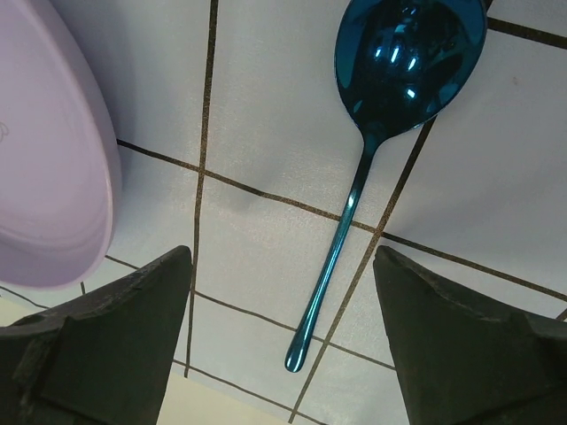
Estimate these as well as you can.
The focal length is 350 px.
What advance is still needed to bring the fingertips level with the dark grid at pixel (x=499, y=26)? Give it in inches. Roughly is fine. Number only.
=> 1
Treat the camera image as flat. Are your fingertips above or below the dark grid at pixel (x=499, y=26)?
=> below
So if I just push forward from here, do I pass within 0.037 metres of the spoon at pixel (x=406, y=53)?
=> no
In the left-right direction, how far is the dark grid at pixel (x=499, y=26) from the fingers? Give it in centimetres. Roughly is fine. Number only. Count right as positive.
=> 6
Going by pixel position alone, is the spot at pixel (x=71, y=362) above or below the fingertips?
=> below
